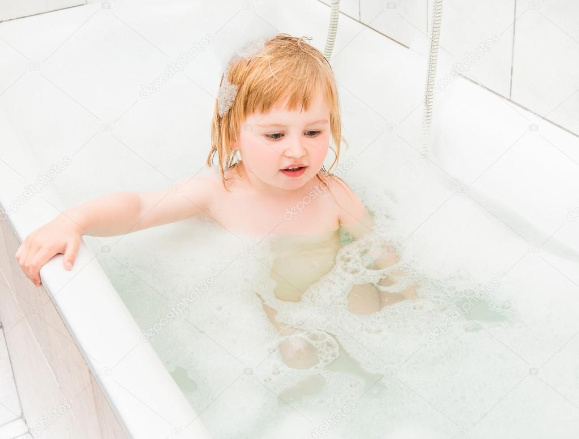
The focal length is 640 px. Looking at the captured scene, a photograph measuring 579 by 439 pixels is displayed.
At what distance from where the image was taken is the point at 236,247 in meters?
1.16

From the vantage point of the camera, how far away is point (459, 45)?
118 cm

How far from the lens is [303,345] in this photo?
1.02m

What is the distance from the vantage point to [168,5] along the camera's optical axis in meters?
1.52

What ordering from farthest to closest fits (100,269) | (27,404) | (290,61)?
1. (27,404)
2. (290,61)
3. (100,269)

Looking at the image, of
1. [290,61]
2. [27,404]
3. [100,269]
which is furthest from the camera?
[27,404]

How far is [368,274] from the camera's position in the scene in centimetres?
112

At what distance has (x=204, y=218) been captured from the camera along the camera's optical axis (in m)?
1.16

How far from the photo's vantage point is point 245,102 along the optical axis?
1.02 metres

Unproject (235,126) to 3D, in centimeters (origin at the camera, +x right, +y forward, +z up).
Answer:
(-9, 106, 15)

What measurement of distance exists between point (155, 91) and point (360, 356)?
805 mm

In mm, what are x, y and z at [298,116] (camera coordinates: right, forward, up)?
(14, 975, 157)

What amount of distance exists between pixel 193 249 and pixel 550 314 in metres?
0.61

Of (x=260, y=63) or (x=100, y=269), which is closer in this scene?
(x=100, y=269)

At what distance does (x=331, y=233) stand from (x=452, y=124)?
0.97 feet

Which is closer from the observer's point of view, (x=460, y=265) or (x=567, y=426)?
(x=567, y=426)

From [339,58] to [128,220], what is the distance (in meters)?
0.61

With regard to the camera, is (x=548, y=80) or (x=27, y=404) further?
(x=27, y=404)

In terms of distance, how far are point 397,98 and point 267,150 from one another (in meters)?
0.38

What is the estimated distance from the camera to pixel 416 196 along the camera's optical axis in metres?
1.23

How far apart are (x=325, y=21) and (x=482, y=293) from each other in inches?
26.9

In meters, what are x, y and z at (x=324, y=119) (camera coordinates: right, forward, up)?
(0.05, 1.00, 0.16)

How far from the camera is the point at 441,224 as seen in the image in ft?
3.86
